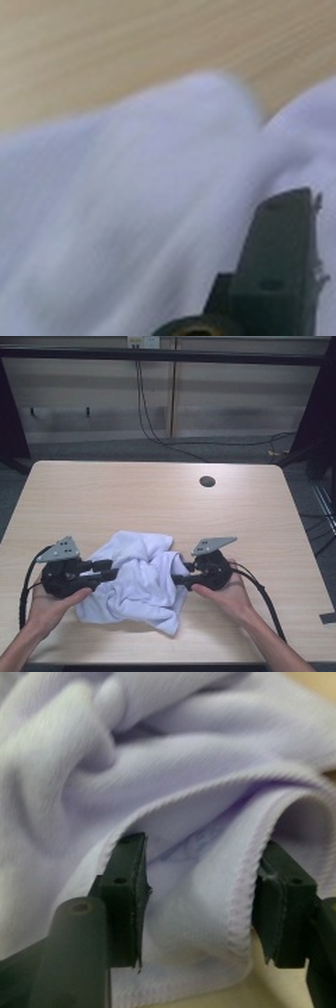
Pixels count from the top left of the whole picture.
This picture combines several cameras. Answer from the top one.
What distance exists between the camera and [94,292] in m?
0.210

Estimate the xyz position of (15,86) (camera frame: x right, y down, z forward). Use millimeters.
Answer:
(-64, -36, 298)

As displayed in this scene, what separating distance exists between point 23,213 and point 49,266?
0.096 ft

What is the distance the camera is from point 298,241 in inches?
3.35

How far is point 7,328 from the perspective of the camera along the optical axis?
209mm

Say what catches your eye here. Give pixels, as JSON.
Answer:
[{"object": "cloth", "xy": [77, 244]}]

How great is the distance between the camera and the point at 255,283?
0.246 ft

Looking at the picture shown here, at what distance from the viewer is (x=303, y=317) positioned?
0.237 ft

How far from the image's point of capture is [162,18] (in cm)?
34.6

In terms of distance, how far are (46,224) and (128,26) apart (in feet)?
0.459

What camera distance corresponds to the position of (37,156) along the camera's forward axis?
0.830 ft

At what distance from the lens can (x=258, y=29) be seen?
1.128 ft

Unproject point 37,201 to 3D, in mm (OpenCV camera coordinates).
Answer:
(-45, 13, 243)
